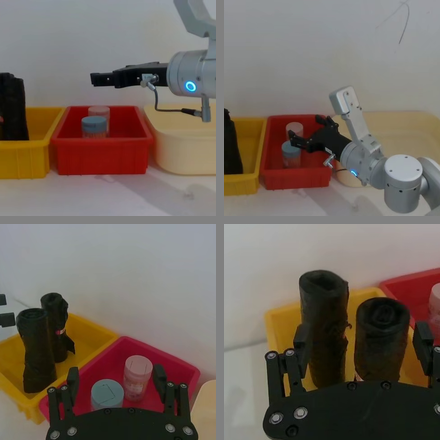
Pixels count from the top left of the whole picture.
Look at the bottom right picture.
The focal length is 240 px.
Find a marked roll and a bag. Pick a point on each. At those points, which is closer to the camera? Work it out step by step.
Marked roll: at (323, 331), depth ≈ 24.7 cm
Bag: at (380, 342), depth ≈ 18.3 cm
Depths: 18.3 < 24.7
Closer: bag
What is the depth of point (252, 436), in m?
0.280
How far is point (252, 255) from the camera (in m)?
0.294
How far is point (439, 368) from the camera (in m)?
0.143
